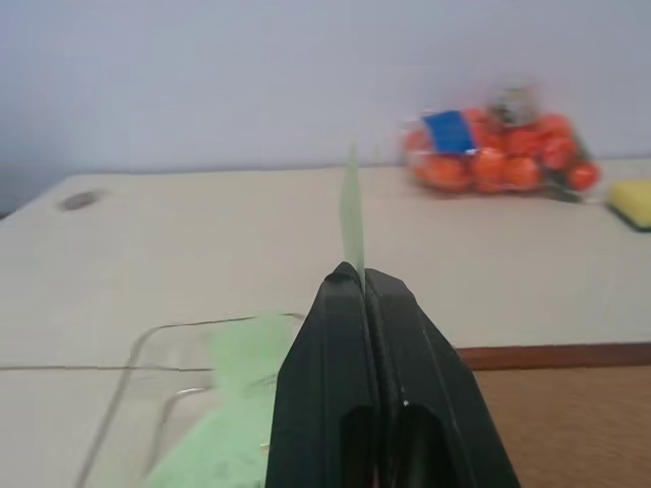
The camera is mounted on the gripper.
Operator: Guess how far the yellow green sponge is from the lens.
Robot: approx. 0.411 m
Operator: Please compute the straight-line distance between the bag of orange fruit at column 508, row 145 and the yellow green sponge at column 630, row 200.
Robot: approx. 0.135 m
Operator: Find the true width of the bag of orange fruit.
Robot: approx. 0.125 m
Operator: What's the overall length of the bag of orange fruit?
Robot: approx. 0.211 m
